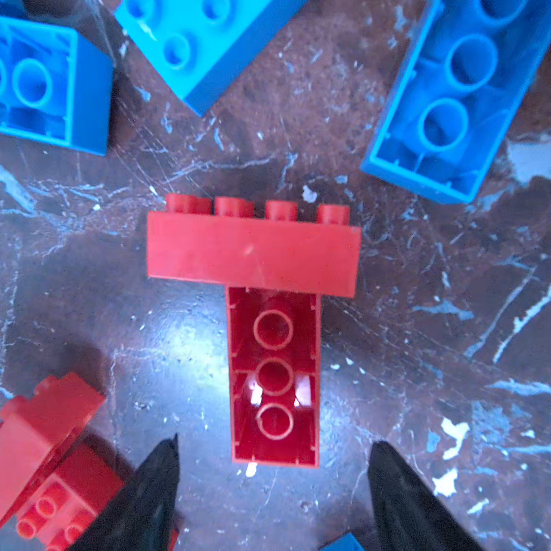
Input: In Hebrew reading order, which of the red lego at (279, 261) or the blue brick at (478, 48) would be read last?
Output: the red lego
Input: Which side of the blue brick at (478, 48) do I nudge, left or right, so it ends up closer to the middle of the image?
Output: right
